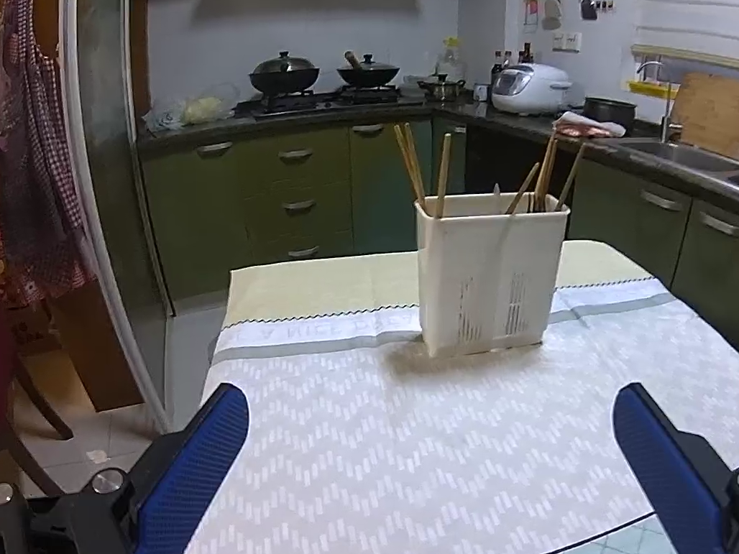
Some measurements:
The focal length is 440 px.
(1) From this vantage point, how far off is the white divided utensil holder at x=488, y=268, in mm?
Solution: 410
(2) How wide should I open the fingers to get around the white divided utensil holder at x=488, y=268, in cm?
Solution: 13.8
